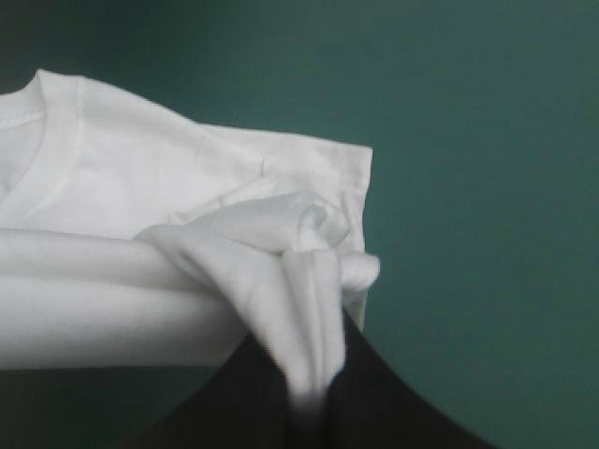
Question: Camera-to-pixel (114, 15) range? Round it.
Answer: 12 in

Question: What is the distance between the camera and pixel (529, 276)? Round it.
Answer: 11 in

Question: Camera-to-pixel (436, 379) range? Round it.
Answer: 10 in

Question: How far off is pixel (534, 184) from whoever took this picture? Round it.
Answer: 11 in

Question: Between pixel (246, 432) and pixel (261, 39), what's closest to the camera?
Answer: pixel (246, 432)

